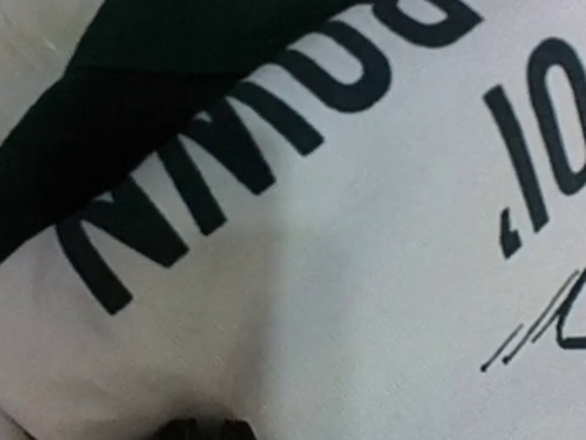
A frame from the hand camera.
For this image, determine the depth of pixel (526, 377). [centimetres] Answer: Around 9.8 centimetres.
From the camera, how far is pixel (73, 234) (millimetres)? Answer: Around 78 millimetres.
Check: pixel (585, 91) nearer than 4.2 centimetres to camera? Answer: Nope.
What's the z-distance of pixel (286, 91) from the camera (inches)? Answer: Around 3.3 inches.
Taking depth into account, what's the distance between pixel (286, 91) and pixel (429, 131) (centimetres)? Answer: Around 2.3 centimetres.
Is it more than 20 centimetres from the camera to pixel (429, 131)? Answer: Nope.
